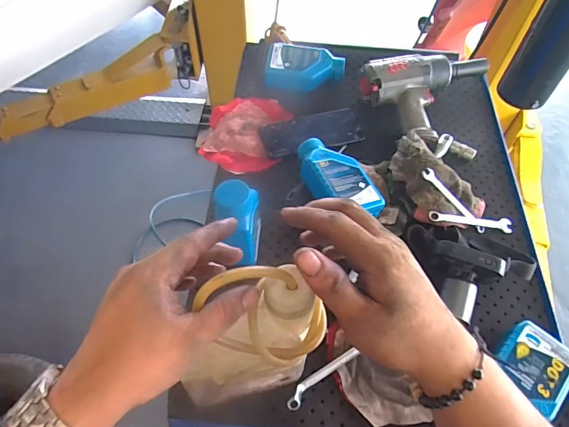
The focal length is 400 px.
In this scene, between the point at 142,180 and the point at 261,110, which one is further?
the point at 142,180

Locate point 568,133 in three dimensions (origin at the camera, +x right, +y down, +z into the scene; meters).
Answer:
(1.412, -0.398, 2.007)

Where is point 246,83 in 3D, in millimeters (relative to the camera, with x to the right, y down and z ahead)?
(-72, -243, 754)

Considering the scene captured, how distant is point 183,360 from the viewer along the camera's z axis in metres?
0.254

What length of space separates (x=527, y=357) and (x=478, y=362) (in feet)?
0.786

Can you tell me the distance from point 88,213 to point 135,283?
1.853 meters

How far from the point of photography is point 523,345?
0.454 meters

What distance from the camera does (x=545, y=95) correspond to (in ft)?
4.463

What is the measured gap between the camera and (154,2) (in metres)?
1.596

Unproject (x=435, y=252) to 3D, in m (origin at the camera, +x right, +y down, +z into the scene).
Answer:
(0.186, 0.049, 0.499)

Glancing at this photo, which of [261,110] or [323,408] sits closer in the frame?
[323,408]

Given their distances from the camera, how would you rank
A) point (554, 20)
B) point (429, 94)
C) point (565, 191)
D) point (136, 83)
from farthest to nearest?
1. point (565, 191)
2. point (136, 83)
3. point (554, 20)
4. point (429, 94)

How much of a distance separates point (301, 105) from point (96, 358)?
0.591m

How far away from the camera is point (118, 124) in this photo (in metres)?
1.839

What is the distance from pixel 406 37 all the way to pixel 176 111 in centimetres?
113.8

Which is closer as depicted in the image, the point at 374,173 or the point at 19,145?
the point at 374,173

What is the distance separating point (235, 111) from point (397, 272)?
51.5 cm

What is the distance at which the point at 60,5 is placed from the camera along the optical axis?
1.206 m

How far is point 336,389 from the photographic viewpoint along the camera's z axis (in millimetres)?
464

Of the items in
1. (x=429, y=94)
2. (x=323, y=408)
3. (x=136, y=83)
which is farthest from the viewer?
(x=136, y=83)

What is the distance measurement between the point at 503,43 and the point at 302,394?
1572 millimetres

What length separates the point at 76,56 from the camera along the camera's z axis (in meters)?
2.129

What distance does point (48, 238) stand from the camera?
1803 millimetres
